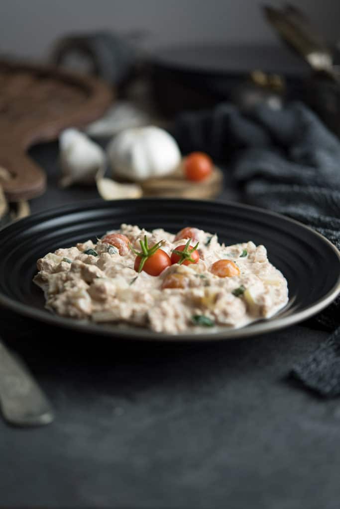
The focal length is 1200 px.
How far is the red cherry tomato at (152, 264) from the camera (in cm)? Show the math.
Opposite edges: (134, 263), (171, 263)
Real span ≈ 2.3 cm
Span in pixels = 171 − 134 = 37 px
Distance = focal length × real span / span in pixels = 1200 × 2.3 / 37 = 74.6 cm
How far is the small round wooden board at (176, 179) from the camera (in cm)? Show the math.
Opposite edges: (139, 183), (221, 187)
Real span ≈ 7.1 cm
Span in pixels = √((221 − 139)² + (187 − 183)²) = 82 px
Distance = focal length × real span / span in pixels = 1200 × 7.1 / 82 = 103.9 cm
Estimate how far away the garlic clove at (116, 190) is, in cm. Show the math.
Opposite edges: (97, 189), (141, 189)
Real span ≈ 3.7 cm
Span in pixels = 141 − 97 = 44 px
Distance = focal length × real span / span in pixels = 1200 × 3.7 / 44 = 100.9 cm
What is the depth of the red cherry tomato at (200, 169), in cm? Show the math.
Opposite edges: (198, 152), (198, 182)
Real span ≈ 2.7 cm
Span in pixels = 182 − 152 = 30 px
Distance = focal length × real span / span in pixels = 1200 × 2.7 / 30 = 108.0 cm
